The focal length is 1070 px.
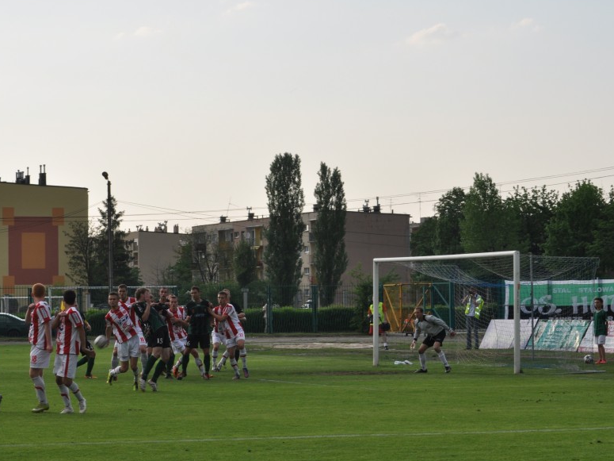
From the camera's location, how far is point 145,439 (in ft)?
40.8

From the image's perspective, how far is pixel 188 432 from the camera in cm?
1312

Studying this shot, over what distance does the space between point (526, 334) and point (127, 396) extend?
17699mm

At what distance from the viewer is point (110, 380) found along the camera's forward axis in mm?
22237

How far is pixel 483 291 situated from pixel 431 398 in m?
21.4

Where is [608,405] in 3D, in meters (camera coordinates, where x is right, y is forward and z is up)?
(4.75, 17.05, -2.74)

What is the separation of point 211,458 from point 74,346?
212 inches

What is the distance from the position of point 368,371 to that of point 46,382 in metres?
7.85

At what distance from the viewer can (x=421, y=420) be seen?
1446 centimetres

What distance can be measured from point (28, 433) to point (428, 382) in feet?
37.0

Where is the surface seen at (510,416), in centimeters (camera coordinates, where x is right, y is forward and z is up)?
(285, 1514, -260)

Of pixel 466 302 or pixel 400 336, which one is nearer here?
pixel 466 302

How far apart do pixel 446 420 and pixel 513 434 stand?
5.73ft

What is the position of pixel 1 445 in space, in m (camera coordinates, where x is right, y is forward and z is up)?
(-3.40, 11.84, -2.39)

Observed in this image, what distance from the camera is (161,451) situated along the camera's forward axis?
11315 millimetres

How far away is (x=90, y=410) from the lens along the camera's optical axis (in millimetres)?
16211

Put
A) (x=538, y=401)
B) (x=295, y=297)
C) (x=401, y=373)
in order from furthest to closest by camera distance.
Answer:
(x=295, y=297)
(x=401, y=373)
(x=538, y=401)

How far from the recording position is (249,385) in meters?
21.9

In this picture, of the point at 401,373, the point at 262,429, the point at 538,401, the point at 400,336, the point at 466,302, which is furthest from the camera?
the point at 400,336

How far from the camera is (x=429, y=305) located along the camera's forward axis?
46874 millimetres

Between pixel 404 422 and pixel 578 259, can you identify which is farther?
pixel 578 259

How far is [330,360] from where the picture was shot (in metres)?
31.7

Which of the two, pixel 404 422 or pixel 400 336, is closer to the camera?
pixel 404 422
